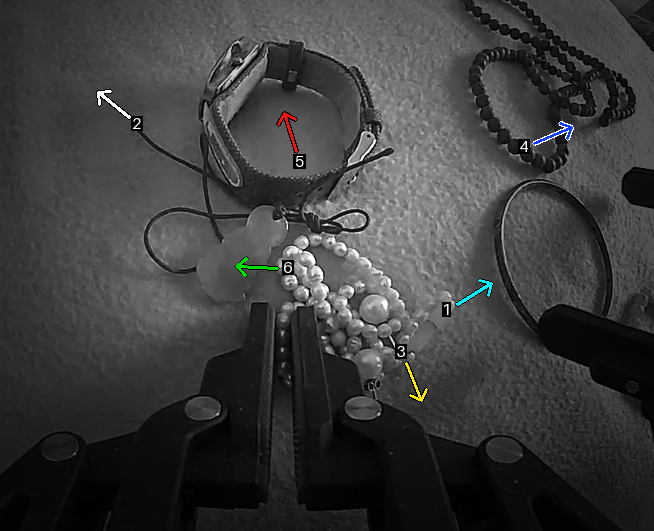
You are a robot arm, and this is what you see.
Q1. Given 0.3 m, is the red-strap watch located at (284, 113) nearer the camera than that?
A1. Yep.

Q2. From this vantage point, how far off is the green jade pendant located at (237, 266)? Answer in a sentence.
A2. Its depth is about 0.122 m.

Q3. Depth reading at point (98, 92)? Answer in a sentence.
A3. I'd say 0.131 m.

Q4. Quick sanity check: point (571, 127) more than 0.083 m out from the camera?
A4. Yep.

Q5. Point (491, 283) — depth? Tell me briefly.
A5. Looks like 0.151 m.

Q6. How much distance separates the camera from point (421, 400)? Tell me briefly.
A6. Roughly 0.128 m from the viewpoint.

